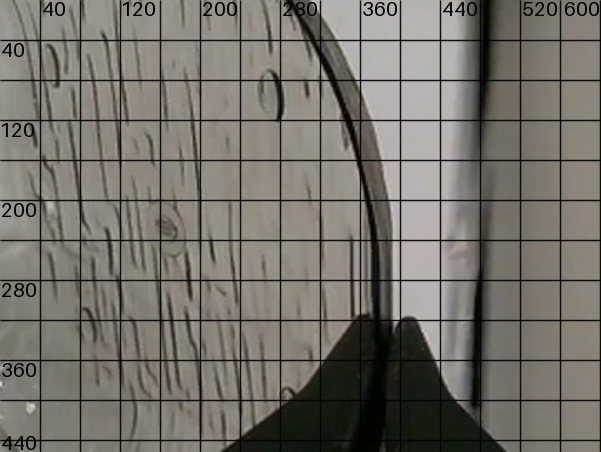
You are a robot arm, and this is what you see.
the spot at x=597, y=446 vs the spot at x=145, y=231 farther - The spot at x=597, y=446
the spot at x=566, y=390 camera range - 0.413 metres
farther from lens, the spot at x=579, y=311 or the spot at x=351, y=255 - The spot at x=579, y=311
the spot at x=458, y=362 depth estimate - 0.445 metres
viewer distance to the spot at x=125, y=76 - 0.177 metres
